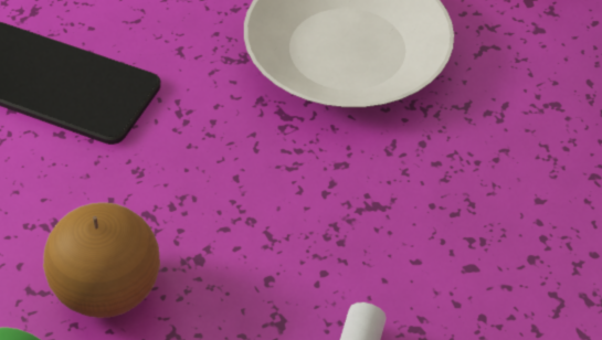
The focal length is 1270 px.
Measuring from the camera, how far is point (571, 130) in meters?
0.96

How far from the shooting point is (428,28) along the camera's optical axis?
3.308 feet

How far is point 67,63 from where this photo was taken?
985mm

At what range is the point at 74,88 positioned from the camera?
0.97 metres

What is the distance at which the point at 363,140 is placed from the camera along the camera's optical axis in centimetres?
94.9

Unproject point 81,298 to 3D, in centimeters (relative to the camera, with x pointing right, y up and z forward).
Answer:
(-13.9, -8.1, 80.2)

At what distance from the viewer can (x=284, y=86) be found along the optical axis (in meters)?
0.95

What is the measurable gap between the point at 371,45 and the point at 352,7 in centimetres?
4.7

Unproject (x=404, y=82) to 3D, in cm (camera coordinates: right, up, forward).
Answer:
(8.0, 6.7, 97.2)

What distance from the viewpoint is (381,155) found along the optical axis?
3.084ft

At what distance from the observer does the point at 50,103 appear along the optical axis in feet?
3.14
